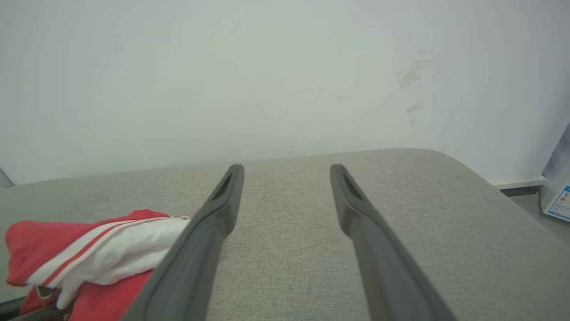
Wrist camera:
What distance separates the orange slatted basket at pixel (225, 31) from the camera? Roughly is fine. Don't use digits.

Orange slatted basket not visible

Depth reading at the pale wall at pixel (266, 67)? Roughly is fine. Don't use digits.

Twenty-one inches

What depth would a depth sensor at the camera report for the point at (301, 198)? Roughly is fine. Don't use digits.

Thirteen inches

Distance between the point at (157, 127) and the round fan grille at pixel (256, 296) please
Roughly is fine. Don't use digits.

Round fan grille not visible

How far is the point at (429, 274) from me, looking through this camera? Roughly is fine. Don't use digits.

Nine inches

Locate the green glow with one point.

No green glow in view

